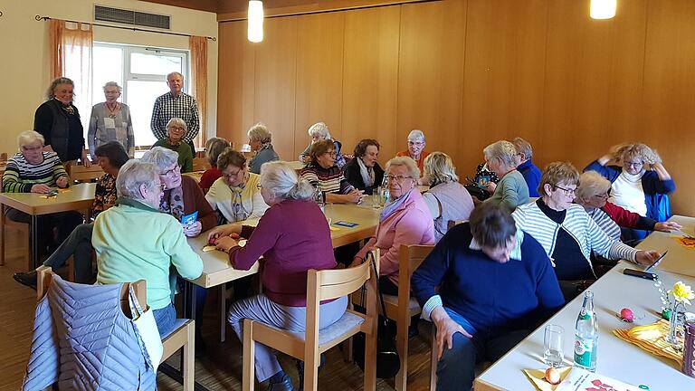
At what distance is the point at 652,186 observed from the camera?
4363 millimetres

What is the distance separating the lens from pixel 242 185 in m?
3.70

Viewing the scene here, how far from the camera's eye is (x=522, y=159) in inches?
197

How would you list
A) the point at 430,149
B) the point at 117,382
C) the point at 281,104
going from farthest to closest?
1. the point at 281,104
2. the point at 430,149
3. the point at 117,382

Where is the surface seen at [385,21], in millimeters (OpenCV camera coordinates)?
(461, -2139, 7039)

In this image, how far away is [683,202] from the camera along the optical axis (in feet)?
17.1

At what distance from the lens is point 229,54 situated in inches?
347

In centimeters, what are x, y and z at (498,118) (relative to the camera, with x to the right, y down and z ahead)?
(163, -84, 621)

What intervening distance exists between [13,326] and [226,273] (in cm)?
196

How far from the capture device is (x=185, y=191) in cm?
331

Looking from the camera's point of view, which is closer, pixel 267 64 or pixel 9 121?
pixel 9 121

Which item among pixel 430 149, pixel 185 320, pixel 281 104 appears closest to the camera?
pixel 185 320

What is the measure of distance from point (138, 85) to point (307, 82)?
7.97 ft

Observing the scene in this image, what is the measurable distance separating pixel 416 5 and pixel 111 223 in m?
5.31

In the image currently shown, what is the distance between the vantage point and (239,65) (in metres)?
8.70

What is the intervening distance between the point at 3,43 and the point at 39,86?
23.9 inches

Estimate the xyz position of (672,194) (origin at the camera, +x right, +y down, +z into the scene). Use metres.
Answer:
(2.96, -0.01, 5.22)

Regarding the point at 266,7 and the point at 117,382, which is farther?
the point at 266,7

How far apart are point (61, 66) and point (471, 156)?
5117 millimetres

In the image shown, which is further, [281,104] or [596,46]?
[281,104]

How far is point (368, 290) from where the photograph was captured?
2.67 meters

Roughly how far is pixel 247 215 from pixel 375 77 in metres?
4.01

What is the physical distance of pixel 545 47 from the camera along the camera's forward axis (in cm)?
583
